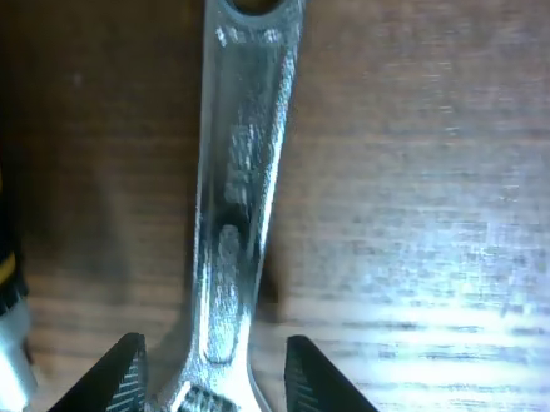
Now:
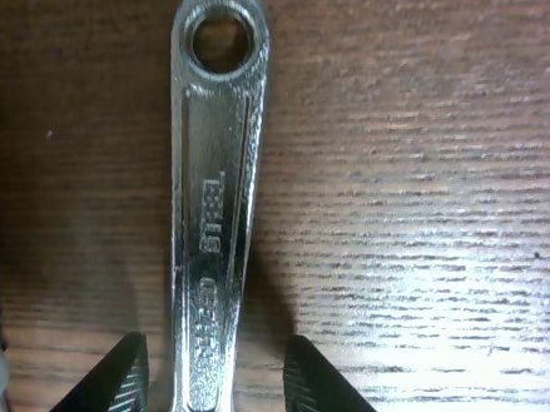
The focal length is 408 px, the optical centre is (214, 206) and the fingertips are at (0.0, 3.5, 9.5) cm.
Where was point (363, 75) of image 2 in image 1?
[398, 21]
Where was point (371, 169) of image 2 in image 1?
[399, 121]
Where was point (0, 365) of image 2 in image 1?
[22, 311]
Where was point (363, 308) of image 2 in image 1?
[381, 262]
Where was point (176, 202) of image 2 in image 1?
[202, 150]
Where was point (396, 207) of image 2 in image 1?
[421, 160]
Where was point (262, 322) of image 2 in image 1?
[281, 274]
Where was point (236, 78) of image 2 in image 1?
[270, 21]
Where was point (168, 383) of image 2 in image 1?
[184, 333]
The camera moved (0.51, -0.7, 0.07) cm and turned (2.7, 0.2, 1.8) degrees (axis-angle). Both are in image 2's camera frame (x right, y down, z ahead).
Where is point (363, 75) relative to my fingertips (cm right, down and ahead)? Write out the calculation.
Same point in image 1: (398, 21)
Lens distortion: small
Corrected for the turn = (398, 21) rotated by (-2.7, -0.2, -1.8) degrees = (387, 38)
Shift in y = 38 − 75 = -37 px
Pixels from centre = 38 − 206 = -168 px
Depth = (focal length × move down − pixels from centre × move ahead) ÷ shift = (408 × (-0.7) − (-168) × 0.07) ÷ (-37) = (-285.6 − (-11.76)) ÷ (-37) = -273.84 ÷ (-37) = 7.4 cm
Right of the camera = (x − centre x) × depth ÷ focal length = (363 − 214) × 7.4 ÷ 408 = 2.7 cm
Down from the camera = (y − centre y) × depth ÷ focal length = (75 − 206) × 7.4 ÷ 408 = -2.4 cm
Offset = (right, down, depth) − fingertips = (2.7, -2.4, 7.4) − (0.0, 3.5, 9.5) = (2.7, -5.9, -2.1) cm
Is that point where the fingertips would close? no
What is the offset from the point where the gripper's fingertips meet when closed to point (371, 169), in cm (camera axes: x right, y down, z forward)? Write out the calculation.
Same point in image 1: (399, 121)
Lens distortion: small
Corrected for the turn = (399, 121) rotated by (-2.7, -0.2, -1.8) degrees = (393, 135)
Shift in y = 135 − 169 = -34 px
Pixels from centre = 135 − 206 = -71 px
Depth = (focal length × move down − pixels from centre × move ahead) ÷ shift = (408 × (-0.7) − (-71) × 0.07) ÷ (-34) = (-285.6 − (-4.97)) ÷ (-34) = -280.63 ÷ (-34) = 8.3 cm
Right of the camera = (x − centre x) × depth ÷ focal length = (371 − 214) × 8.3 ÷ 408 = 3.2 cm
Down from the camera = (y − centre y) × depth ÷ focal length = (169 − 206) × 8.3 ÷ 408 = -0.8 cm
Offset = (right, down, depth) − fingertips = (3.2, -0.8, 8.3) − (0.0, 3.5, 9.5) = (3.2, -4.3, -1.2) cm
Is that point where the fingertips would close? no
